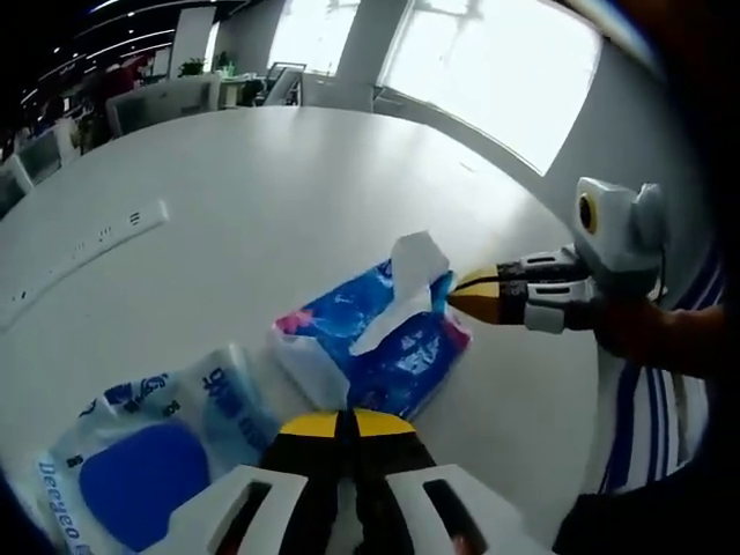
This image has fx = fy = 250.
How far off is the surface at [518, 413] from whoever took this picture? 17.9 centimeters.
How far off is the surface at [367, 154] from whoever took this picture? 43.0 centimeters.
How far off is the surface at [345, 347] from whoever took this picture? 12.2 centimeters.
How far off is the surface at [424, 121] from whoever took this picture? 175.4 centimeters.
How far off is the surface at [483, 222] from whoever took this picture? 37.9 centimeters.
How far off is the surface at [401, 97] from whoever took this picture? 177.3 centimeters.
